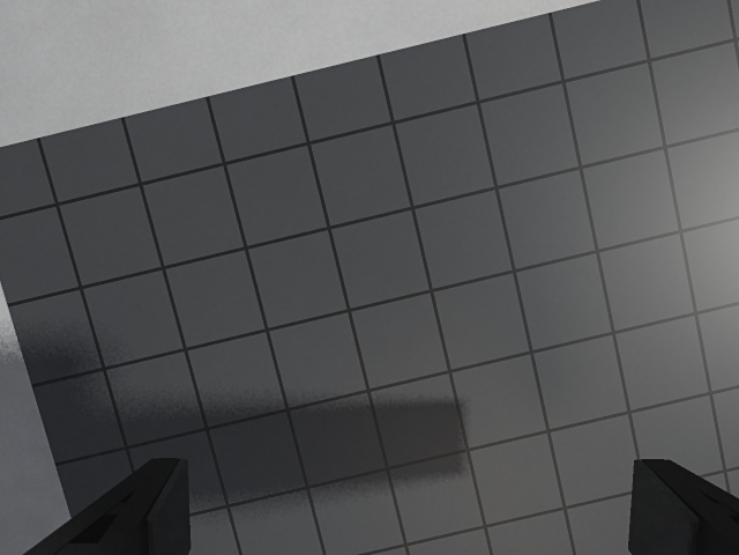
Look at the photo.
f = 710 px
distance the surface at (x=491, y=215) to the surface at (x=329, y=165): 3.3 centimetres
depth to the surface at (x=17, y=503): 14.6 centimetres
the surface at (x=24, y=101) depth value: 13.7 centimetres
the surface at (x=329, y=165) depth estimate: 14.0 centimetres
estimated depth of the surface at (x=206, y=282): 14.2 centimetres
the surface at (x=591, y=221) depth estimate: 14.3 centimetres
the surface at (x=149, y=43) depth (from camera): 13.6 centimetres
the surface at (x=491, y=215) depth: 14.2 centimetres
